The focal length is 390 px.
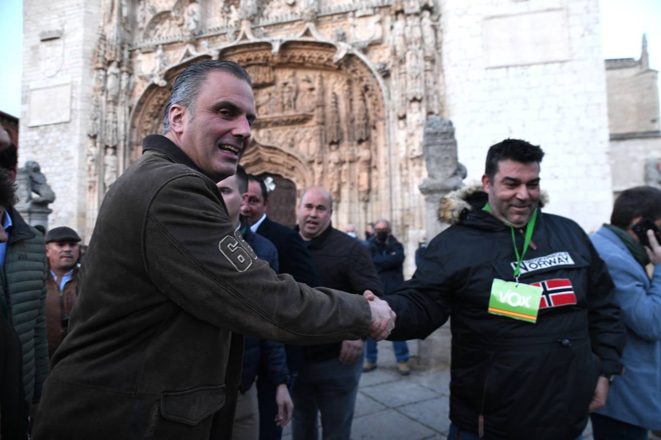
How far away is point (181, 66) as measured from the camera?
11484mm

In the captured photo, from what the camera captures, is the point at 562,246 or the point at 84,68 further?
the point at 84,68

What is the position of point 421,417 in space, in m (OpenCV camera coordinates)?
(0.84, 1.84, 3.64)

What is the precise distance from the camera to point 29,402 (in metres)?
1.93

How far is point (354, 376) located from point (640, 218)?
76.7 inches

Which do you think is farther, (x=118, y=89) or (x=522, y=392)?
(x=118, y=89)

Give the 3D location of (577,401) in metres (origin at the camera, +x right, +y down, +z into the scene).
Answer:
(1.07, 0.79, 1.70)

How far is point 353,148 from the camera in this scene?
1072 cm

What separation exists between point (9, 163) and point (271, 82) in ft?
34.0

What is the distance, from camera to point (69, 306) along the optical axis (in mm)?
3086

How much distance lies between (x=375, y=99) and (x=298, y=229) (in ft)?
26.3

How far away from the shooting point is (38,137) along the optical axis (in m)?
12.2

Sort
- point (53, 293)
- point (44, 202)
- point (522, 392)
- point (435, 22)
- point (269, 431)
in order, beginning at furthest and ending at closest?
point (435, 22), point (44, 202), point (53, 293), point (269, 431), point (522, 392)

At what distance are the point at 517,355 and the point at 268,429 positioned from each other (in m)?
1.61

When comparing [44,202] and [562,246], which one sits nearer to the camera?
[562,246]

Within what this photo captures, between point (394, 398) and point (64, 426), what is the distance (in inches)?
145

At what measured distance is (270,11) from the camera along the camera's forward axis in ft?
37.1

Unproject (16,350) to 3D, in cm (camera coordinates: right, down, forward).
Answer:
(-117, 48, 146)

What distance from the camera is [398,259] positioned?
5617mm

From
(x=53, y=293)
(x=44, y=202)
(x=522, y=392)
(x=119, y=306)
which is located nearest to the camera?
(x=119, y=306)

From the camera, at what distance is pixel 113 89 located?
38.4ft

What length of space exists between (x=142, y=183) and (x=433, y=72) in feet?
30.9

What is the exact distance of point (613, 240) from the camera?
2.20m
